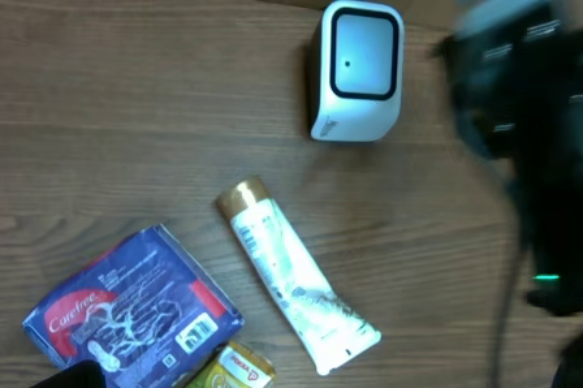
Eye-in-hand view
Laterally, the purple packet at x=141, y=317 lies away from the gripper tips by 14.8 cm to the left.
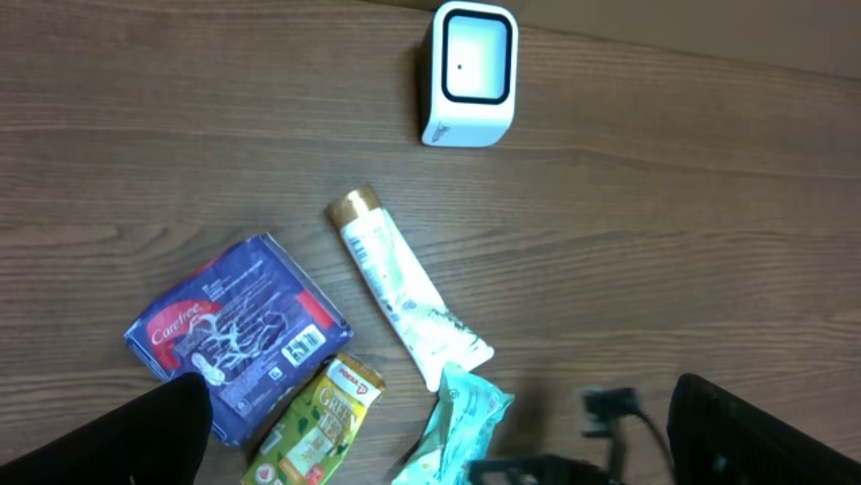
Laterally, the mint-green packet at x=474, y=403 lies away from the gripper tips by 4.0 cm to the right.
